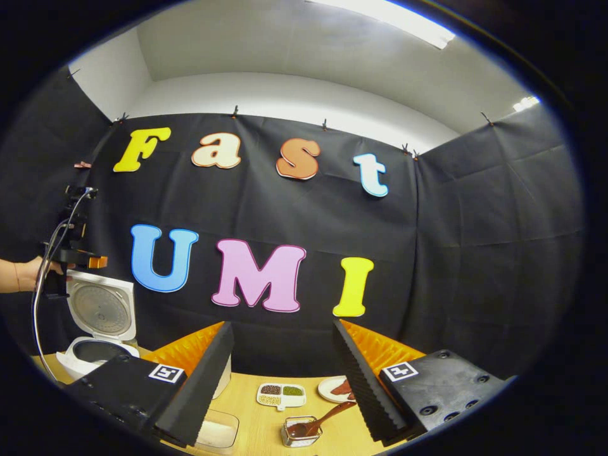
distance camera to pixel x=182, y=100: 37.9in
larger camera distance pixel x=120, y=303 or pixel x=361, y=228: pixel x=361, y=228
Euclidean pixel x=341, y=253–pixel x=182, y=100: 60.4in
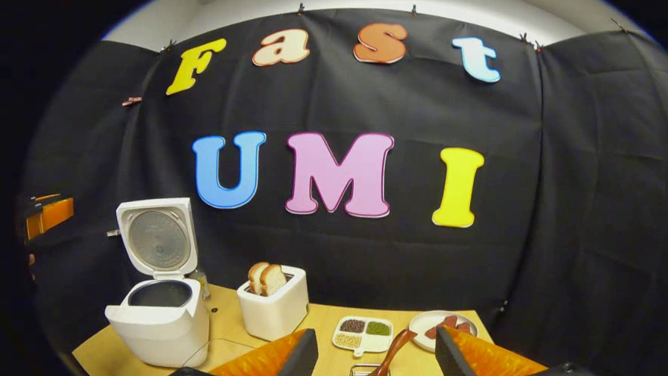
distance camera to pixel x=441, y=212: 29.9in
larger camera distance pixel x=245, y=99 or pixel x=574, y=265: pixel x=245, y=99
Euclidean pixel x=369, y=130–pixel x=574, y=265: 35.2in
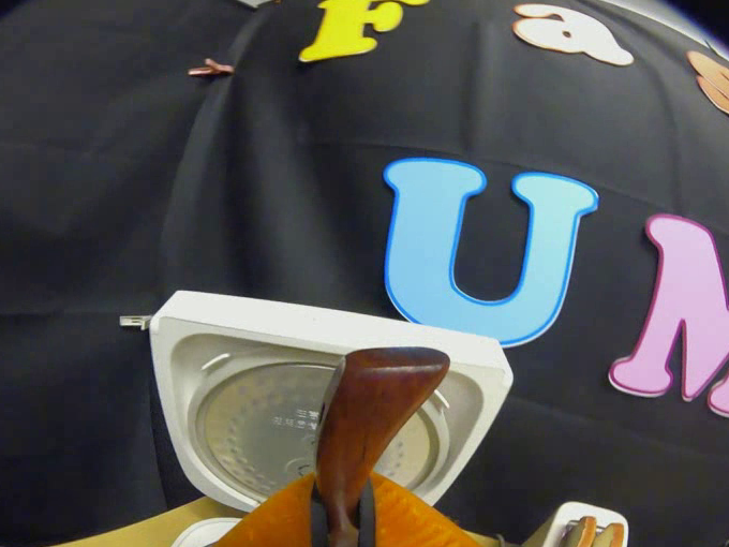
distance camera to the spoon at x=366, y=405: 3.5in
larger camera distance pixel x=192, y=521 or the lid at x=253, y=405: pixel x=192, y=521
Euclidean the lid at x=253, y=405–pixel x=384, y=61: 30.0in
